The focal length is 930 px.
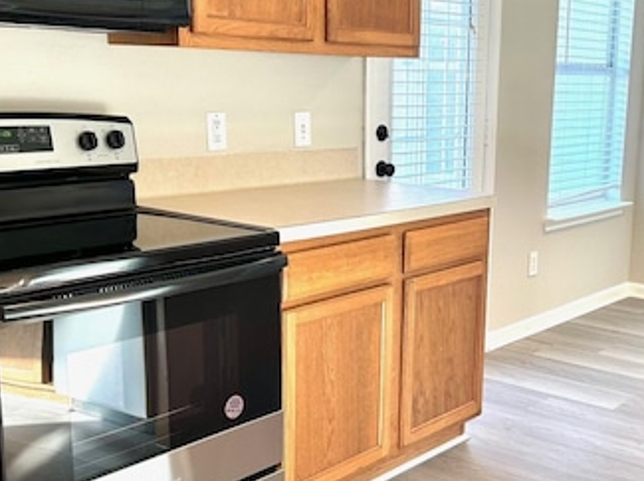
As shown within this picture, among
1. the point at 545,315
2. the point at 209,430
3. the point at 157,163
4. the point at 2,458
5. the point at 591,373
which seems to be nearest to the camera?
the point at 2,458

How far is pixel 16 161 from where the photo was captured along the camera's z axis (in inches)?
93.1

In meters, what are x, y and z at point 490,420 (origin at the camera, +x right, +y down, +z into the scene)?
(0.65, 0.70, 3.55)

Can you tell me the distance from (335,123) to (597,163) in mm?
2373

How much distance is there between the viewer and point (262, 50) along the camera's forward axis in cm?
275

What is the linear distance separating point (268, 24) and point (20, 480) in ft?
4.71

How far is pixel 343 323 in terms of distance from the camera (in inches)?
106

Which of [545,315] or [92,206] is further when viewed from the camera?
[545,315]

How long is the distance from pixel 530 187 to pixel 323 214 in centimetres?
221

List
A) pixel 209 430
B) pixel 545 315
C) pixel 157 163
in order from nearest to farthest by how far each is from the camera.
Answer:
pixel 209 430 → pixel 157 163 → pixel 545 315

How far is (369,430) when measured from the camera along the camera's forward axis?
9.31 feet

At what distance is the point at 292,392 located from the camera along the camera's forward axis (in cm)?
256

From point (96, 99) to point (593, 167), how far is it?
3.33 meters

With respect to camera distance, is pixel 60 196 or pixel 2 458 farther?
pixel 60 196

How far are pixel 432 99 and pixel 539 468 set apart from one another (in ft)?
5.41

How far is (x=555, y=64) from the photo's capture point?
4658 mm

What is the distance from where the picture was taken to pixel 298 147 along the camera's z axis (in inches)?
130

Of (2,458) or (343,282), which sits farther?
(343,282)

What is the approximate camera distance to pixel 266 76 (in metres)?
3.16

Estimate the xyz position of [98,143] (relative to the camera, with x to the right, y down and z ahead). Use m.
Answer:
(-0.58, -0.25, 2.54)

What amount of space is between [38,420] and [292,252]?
31.4 inches

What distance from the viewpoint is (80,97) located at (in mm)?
2662

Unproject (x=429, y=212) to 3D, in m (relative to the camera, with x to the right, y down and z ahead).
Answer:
(0.33, -0.09, 2.90)
